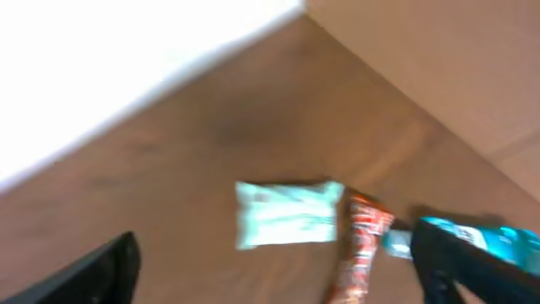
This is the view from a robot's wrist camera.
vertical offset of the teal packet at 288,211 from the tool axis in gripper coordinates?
15.2 centimetres down
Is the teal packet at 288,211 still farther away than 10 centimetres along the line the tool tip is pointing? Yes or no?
yes
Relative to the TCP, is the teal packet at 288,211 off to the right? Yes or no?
yes
